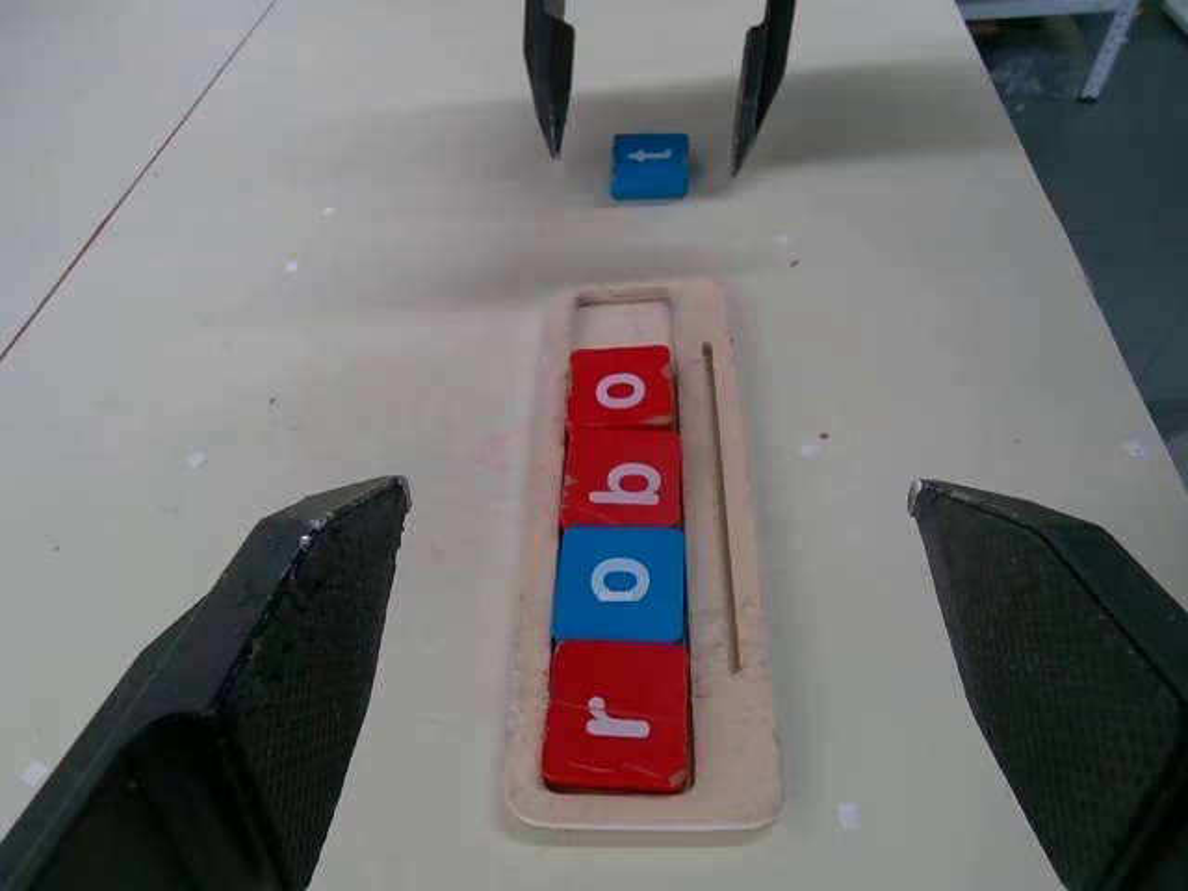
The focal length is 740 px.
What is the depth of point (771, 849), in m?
0.14
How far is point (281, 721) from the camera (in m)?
0.07
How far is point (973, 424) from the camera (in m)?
0.20
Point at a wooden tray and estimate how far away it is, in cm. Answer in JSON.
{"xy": [723, 743], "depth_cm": 15.2}
